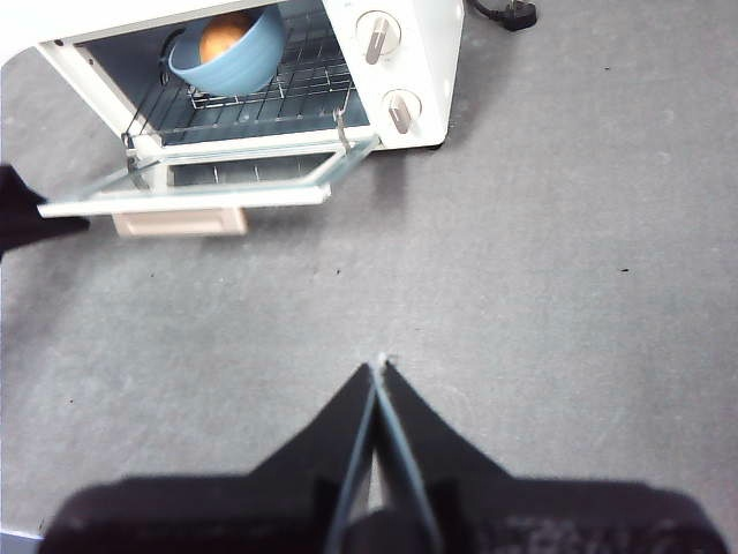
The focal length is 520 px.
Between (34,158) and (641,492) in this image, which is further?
(34,158)

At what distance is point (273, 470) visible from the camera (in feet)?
0.262

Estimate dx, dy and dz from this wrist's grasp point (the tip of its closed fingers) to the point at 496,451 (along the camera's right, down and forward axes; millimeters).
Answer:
(84, 100, 238)

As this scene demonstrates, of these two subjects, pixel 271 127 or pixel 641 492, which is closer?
pixel 641 492

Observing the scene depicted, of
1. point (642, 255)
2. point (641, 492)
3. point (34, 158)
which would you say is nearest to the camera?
point (641, 492)

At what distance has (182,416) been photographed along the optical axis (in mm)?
456

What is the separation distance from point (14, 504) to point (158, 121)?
15.49 inches

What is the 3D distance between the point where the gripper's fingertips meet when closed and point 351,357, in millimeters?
312

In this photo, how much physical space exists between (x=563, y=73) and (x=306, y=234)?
320 millimetres

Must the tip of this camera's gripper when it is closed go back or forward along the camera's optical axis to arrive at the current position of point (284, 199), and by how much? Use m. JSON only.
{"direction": "forward", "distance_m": 0.267}

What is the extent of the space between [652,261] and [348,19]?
0.998 feet

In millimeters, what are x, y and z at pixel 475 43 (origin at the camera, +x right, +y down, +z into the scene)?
(115, -274, 617)

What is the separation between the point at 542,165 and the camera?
1.622 feet

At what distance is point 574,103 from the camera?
525mm

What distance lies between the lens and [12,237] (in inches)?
17.78

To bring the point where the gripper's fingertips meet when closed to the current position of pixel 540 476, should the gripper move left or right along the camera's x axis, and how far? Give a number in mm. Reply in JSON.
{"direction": "right", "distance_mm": 110}

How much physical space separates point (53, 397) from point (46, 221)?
17.3 centimetres

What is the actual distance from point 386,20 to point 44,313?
0.475 m

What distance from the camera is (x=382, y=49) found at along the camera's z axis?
420 mm

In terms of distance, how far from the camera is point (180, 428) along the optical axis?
1.478 feet

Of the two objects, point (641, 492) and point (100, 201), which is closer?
point (641, 492)

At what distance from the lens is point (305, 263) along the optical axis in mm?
510

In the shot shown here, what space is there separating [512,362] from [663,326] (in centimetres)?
11.2

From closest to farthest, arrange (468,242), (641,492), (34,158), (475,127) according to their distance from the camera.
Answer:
(641,492), (468,242), (475,127), (34,158)

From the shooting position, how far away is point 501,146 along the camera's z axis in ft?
1.709

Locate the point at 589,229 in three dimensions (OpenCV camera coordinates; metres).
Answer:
(0.180, -0.039, 0.444)

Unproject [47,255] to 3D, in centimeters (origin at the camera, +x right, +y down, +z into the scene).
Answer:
(-39.6, -2.3, 62.6)
